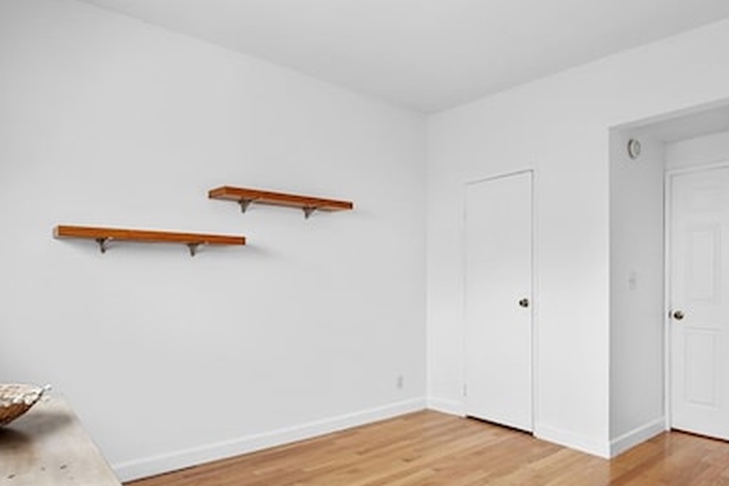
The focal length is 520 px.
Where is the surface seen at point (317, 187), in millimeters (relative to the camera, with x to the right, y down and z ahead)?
(-324, -411, 4149)

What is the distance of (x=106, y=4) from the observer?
3352 millimetres

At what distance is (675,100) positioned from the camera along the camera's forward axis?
3.03 meters

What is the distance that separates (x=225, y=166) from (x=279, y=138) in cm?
48

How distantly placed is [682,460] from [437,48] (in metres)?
3.20

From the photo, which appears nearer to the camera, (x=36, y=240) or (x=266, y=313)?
(x=36, y=240)

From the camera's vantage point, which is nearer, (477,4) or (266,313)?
(477,4)

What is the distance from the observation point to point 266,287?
12.6 ft

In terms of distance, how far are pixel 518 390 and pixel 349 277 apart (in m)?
1.64

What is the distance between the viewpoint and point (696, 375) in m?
3.61

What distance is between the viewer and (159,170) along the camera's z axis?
3.50 metres

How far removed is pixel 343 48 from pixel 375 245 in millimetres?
1571

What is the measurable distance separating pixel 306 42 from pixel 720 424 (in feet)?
13.2

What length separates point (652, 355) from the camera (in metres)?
3.68

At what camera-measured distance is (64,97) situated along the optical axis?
3259mm

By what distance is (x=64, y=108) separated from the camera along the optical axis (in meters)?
3.25

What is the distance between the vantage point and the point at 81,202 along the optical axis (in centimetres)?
325

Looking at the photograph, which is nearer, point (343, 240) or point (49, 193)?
point (49, 193)

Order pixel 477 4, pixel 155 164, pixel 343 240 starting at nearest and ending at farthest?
pixel 477 4 → pixel 155 164 → pixel 343 240

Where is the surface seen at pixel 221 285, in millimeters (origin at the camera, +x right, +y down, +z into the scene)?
(-918, 300, 3663)

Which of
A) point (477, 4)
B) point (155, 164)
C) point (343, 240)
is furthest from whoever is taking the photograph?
point (343, 240)

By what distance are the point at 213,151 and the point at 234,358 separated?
1390 millimetres

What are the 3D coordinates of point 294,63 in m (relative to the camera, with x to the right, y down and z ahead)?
(-0.45, -1.27, 3.96)
